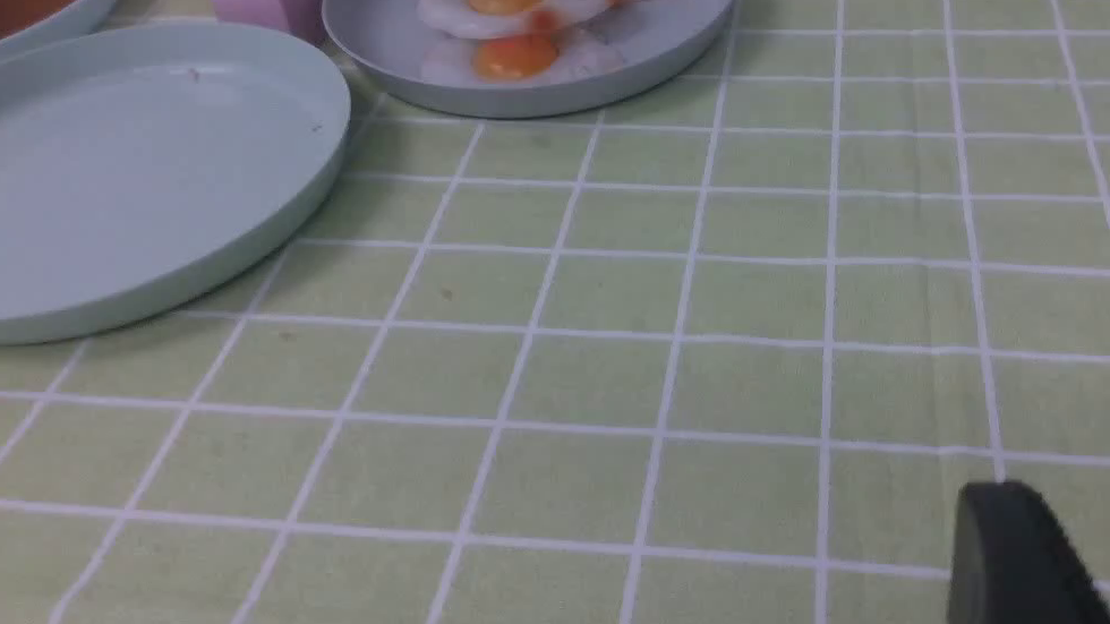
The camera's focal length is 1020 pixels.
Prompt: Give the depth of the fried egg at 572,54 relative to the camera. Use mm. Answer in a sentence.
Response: The camera is 446 millimeters from the fried egg at 572,54.

